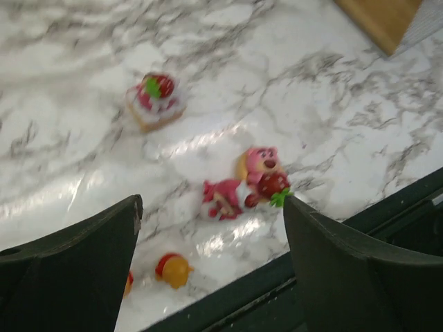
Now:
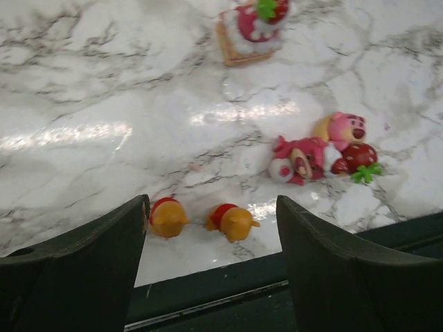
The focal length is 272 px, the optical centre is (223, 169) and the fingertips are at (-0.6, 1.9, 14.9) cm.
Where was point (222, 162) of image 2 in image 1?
[158, 216]
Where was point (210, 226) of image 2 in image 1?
[157, 278]
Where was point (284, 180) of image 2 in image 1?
[216, 220]
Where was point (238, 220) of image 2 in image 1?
[174, 271]
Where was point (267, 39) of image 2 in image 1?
[167, 107]
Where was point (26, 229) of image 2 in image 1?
out of view
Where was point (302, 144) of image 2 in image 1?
[220, 187]
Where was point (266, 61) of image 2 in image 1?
[178, 119]
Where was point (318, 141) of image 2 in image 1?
[230, 182]
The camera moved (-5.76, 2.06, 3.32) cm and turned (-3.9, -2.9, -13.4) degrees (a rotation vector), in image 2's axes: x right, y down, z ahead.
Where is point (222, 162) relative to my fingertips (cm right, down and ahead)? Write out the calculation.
Match in image 1: (158, 216)
Lens distortion: small
Corrected for the turn = (158, 216) rotated by (3.9, 2.9, 13.4) degrees = (166, 182)
Shift in x = 166 - 222 = -56 px
Pixels from centre = 166 - 223 = -57 px
Depth = (focal length · move right - pixels from centre · move ahead) / shift = (272 · (-5.76) - (-57) · 3.32) / (-56) = (-1566.72 - (-189.24)) / (-56) = -1377.48 / (-56) = 24.6 cm
Right of the camera = (x - centre x) · depth / focal length = (222 - 223) · 24.6 / 272 = -0.1 cm
Down from the camera = (y - centre y) · depth / focal length = (162 - 169) · 24.6 / 272 = -0.6 cm
Offset = (right, down, depth) - fingertips = (-0.1, -0.6, 24.6) - (-0.6, 1.9, 14.9) = (0.5, -2.5, 9.7) cm
If I closed now, would that point be between the fingertips? no
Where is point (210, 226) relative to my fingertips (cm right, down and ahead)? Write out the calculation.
Match in image 1: (157, 278)
Lens distortion: small
Corrected for the turn = (157, 278) rotated by (3.9, 2.9, 13.4) degrees = (152, 240)
Shift in x = 152 - 210 = -58 px
Pixels from centre = 152 - 223 = -71 px
Depth = (focal length · move right - pixels from centre · move ahead) / shift = (272 · (-5.76) - (-71) · 3.32) / (-58) = (-1566.72 - (-235.72)) / (-58) = -1331 / (-58) = 22.9 cm
Right of the camera = (x - centre x) · depth / focal length = (210 - 223) · 22.9 / 272 = -1.1 cm
Down from the camera = (y - centre y) · depth / focal length = (226 - 169) · 22.9 / 272 = 4.8 cm
Offset = (right, down, depth) - fingertips = (-1.1, 4.8, 22.9) - (-0.6, 1.9, 14.9) = (-0.5, 2.9, 8.0) cm
If I closed now, would that point be between the fingertips? no
